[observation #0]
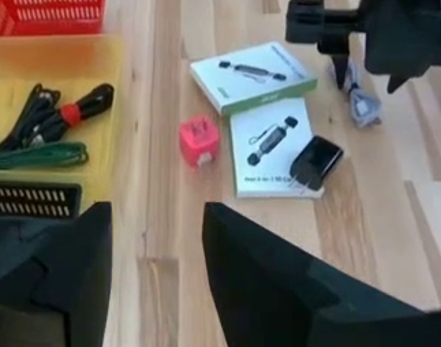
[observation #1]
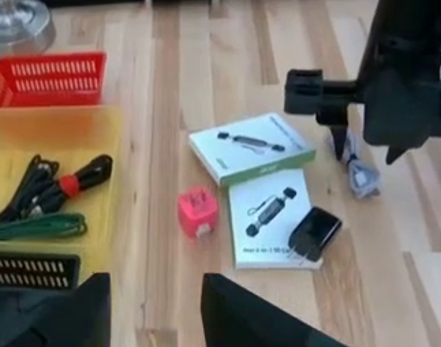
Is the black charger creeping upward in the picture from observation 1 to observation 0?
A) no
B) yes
B
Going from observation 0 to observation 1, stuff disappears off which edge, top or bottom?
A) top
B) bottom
B
